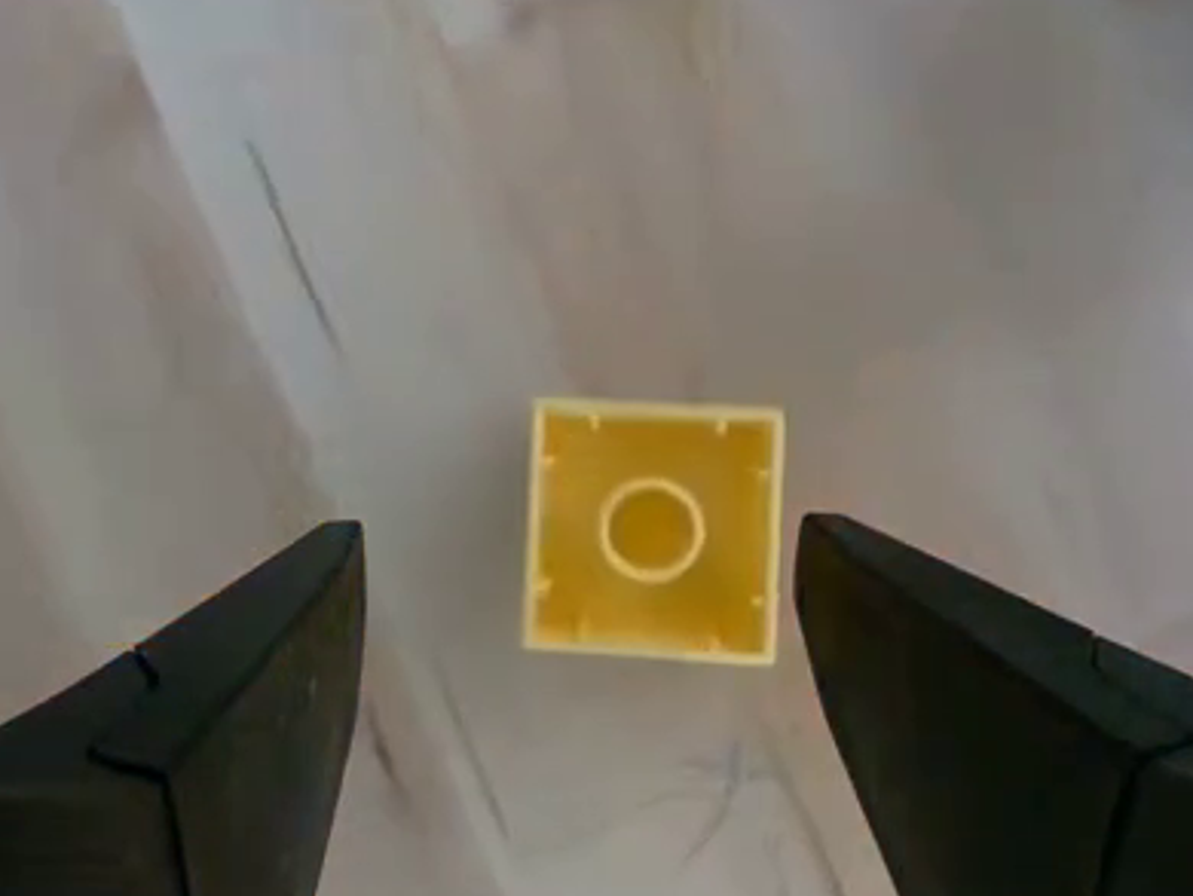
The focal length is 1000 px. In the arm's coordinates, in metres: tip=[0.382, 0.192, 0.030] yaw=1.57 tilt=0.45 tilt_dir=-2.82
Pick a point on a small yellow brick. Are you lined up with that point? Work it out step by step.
Small yellow brick: at (653, 472)
Where the gripper would land: (617, 563)
Offset right in the picture ≈ 0.005 m
Offset up in the picture ≈ 0.012 m
Picture right, in the arm's axes = (cos(yaw), sin(yaw)) = (cos(1.57), sin(1.57)) = (0.001, 1.000)
Picture up, in the arm's axes = (-sin(yaw), cos(yaw)) = (-1.000, 0.001)
Move = offset right · picture right + offset up · picture up = 0.005 · (0.001, 1.000) + 0.012 · (-1.000, 0.001) = (-0.012, 0.005) m
Goal = tip + move = (0.382, 0.192) + (-0.012, 0.005) = (0.370, 0.197) m
Distance to move = √((-0.012)² + 0.005²) = 0.013 m
Lined up (within 0.02 m)? 0.013 < 0.02, so yes
